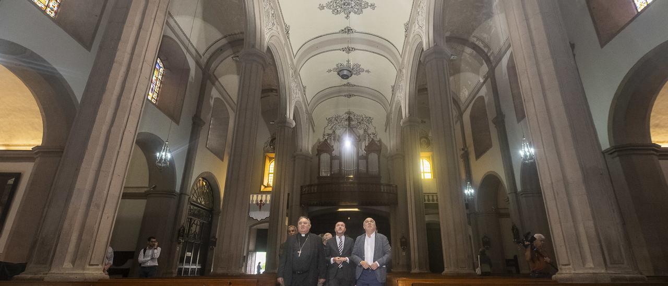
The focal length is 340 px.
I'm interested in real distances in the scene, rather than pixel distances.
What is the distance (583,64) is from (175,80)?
11479 millimetres

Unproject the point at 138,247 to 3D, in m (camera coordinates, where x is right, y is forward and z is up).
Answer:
(-5.74, 9.98, -3.05)

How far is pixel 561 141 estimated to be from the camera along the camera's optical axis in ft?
12.7

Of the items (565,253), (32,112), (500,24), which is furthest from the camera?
(500,24)

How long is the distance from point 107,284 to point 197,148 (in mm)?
9299

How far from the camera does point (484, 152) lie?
44.1 feet

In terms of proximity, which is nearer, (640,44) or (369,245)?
(369,245)

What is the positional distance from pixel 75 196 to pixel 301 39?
428 inches

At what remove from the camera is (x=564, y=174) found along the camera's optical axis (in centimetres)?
377

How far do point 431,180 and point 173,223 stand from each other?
39.1 feet

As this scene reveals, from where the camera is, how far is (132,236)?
1052 cm

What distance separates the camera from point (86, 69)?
7156 mm

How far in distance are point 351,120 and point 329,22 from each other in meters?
6.35

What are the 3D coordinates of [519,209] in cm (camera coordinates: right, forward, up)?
(581, 1066, -207)

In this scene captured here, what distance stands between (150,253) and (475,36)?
37.9ft

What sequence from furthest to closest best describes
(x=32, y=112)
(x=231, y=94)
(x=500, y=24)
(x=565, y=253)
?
1. (x=231, y=94)
2. (x=500, y=24)
3. (x=32, y=112)
4. (x=565, y=253)

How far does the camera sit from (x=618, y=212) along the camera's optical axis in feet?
11.5

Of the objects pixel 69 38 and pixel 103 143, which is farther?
pixel 69 38

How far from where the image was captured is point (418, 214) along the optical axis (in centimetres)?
1159

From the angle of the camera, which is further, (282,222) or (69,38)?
(282,222)

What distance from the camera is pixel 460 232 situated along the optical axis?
6.55m

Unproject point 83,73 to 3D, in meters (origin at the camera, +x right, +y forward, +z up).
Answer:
(-5.23, 7.11, 1.44)

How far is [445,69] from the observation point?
848 cm
